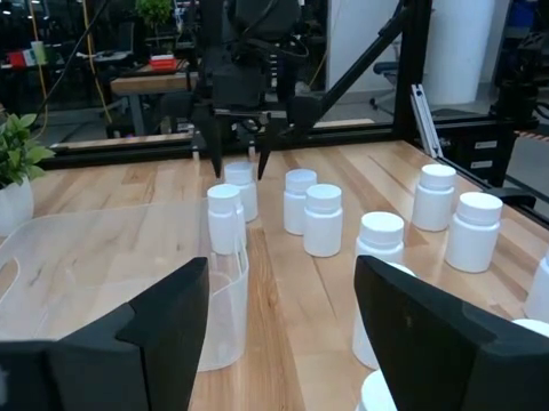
1. How far into the scene is the spot at pixel (221,371), counting from the camera? Use centimetres. No need to be exact. Leave out the unit.
27
2. Do you think the spot at pixel (538,243) or the spot at pixel (394,303) is closer to the camera?
spot at pixel (394,303)
3. closest to cam between the bottle at (224,217) and the spot at pixel (530,199)?
bottle at (224,217)
4. What's the distance from my viewpoint to the spot at pixel (527,324)? Use centimetres. No need to be exact. Leave out the unit.
21
